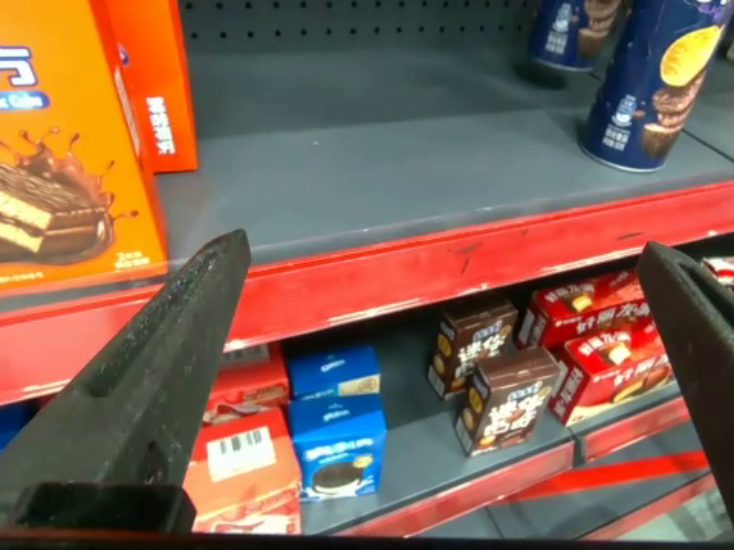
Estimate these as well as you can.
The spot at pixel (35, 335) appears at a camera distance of 239 mm.
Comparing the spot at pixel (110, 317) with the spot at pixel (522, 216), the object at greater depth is the spot at pixel (522, 216).
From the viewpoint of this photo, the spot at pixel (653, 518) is 996 mm away.
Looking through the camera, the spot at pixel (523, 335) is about 715 mm away.
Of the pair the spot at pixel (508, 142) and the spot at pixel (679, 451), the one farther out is the spot at pixel (679, 451).
